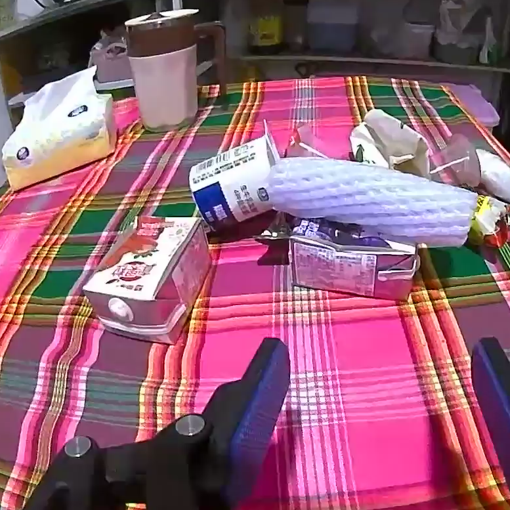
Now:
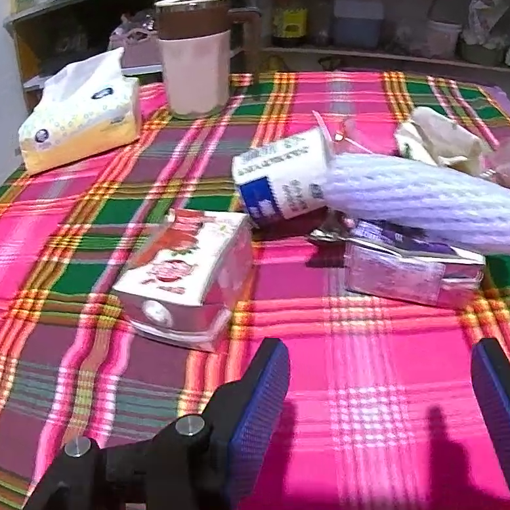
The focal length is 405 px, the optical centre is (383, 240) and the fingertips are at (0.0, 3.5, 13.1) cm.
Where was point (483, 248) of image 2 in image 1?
[416, 240]
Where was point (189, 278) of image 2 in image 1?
[147, 277]
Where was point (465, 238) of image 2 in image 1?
[398, 231]
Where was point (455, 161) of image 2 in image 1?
[403, 160]
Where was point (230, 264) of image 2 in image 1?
[185, 263]
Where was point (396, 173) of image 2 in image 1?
[330, 174]
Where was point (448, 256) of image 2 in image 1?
[381, 249]
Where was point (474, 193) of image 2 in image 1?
[403, 188]
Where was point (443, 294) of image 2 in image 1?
[379, 285]
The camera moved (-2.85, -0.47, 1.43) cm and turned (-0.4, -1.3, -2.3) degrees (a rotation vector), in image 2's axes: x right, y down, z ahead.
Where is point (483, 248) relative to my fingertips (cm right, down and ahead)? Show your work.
In image 1: (416, 240)
Lens distortion: small
With the camera's turn undone = (416, 240) rotated by (0.4, 1.3, 2.3) degrees = (425, 239)
Shift in x = 425 − 483 = -58 px
Pixels from centre = 425 − 383 = 42 px
Depth = (focal length × move right − pixels from centre × move ahead) ÷ shift = (405 × (-2.85) − 42 × 1.43) ÷ (-58) = (-1154.25 − 60.06) ÷ (-58) = -1214.31 ÷ (-58) = 20.9 cm
Right of the camera = (x − centre x) × depth ÷ focal length = (483 − 383) × 20.9 ÷ 405 = 5.2 cm
Down from the camera = (y − centre y) × depth ÷ focal length = (248 − 240) × 20.9 ÷ 405 = 0.4 cm
Offset = (right, down, depth) − fingertips = (5.2, 0.4, 20.9) − (0.0, 3.5, 13.1) = (5.2, -3.1, 7.8) cm
Between the fingers? no
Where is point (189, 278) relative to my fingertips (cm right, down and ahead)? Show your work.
In image 1: (147, 277)
Lens distortion: too large to triangulate
Estimated depth ≈ 17.2 cm
Right of the camera ≈ -9.0 cm
Down from the camera ≈ 1.8 cm
Offset = (right, down, depth) − fingertips = (-9.0, 1.8, 17.2) − (0.0, 3.5, 13.1) = (-9.0, -1.7, 4.1) cm
Between the fingers? no
